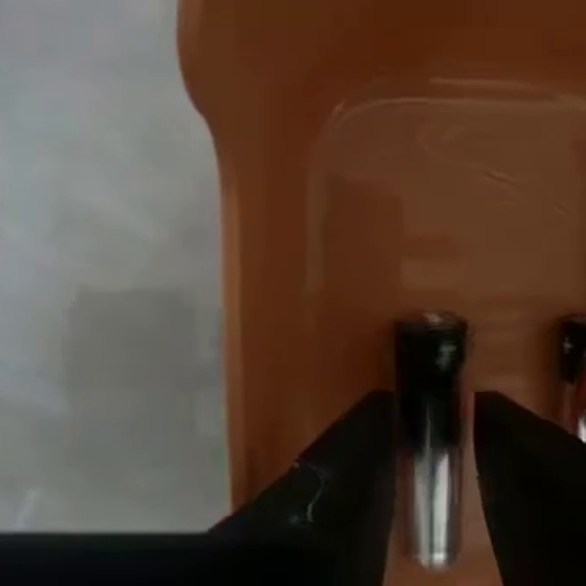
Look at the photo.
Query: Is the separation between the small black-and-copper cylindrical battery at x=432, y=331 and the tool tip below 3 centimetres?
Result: Yes.
